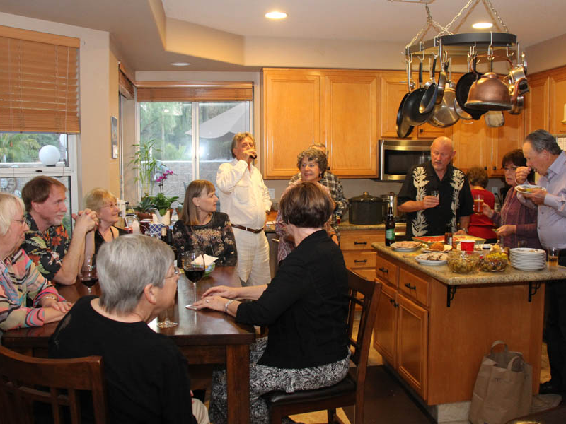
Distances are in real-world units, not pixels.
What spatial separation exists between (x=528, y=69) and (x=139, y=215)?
12.9 feet

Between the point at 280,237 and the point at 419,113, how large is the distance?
1.26 metres

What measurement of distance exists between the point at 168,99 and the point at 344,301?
3.69 m

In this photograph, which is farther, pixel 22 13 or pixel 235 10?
pixel 235 10

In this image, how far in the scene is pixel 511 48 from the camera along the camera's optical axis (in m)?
2.76

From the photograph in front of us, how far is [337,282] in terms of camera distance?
1957mm

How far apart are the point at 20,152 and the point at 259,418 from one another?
2.51 meters

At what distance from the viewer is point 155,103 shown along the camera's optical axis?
5.28 m

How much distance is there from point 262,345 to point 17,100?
226 cm

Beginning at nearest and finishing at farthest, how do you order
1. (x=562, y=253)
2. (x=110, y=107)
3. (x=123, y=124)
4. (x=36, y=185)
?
(x=36, y=185), (x=562, y=253), (x=110, y=107), (x=123, y=124)

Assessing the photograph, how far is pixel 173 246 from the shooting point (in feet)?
9.93

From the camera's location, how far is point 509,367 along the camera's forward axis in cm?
252

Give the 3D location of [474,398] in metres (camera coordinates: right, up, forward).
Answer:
(0.96, -0.94, 2.65)

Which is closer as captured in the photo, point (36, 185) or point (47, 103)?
point (36, 185)

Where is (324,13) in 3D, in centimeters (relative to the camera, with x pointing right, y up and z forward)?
(31, 150, 398)

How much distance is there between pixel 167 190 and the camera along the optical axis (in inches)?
209

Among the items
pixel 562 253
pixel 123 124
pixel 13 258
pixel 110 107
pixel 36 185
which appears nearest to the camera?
pixel 13 258

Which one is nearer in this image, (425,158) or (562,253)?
(562,253)

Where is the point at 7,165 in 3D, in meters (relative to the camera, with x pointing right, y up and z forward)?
(-1.78, 0.30, 3.40)

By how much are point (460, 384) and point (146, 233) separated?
2399 millimetres

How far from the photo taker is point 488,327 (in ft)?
8.99

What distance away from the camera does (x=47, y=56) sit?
11.0 feet

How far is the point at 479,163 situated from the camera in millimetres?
5302
